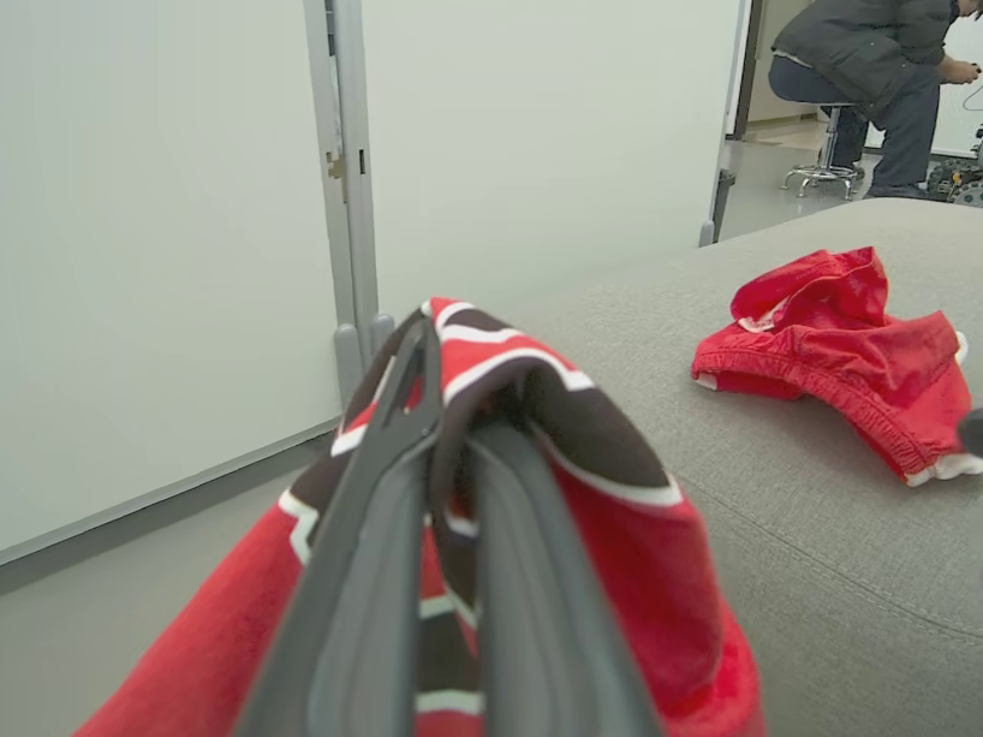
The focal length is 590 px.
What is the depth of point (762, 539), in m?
0.383
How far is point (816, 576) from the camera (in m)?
0.357
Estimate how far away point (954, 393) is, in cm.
39.8
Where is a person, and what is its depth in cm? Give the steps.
Location: (876, 48)
Endpoints: (793, 19), (941, 84)
Apparent size = √((941 − 793)² + (84 − 19)²) = 162 px
True size ≈ 61.8 cm
Depth = focal length × true size / apparent size = 590 × 61.8 / 162 = 225.1 cm
